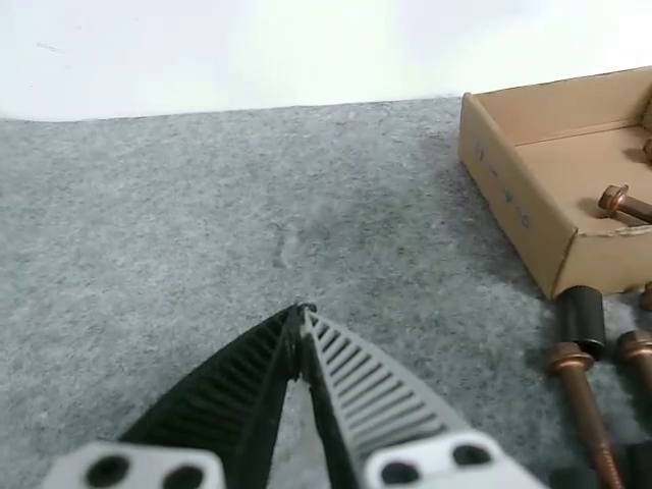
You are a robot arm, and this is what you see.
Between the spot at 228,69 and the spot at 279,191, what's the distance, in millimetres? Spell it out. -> One hundred sixty-five millimetres
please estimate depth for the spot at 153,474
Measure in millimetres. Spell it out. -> Seventy-one millimetres
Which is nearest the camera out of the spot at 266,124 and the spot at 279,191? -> The spot at 279,191
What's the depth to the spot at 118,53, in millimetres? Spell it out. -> Four hundred forty-two millimetres
